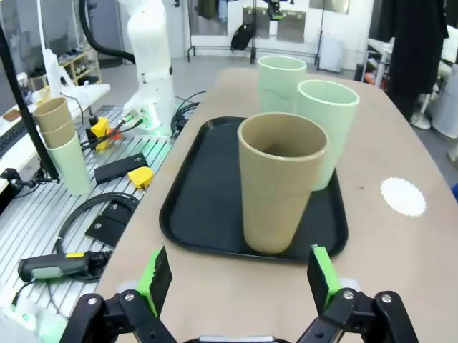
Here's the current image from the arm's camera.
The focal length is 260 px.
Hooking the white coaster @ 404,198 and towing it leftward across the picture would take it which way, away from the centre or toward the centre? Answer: Toward the centre.
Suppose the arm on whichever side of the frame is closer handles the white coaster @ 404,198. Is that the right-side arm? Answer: Yes.
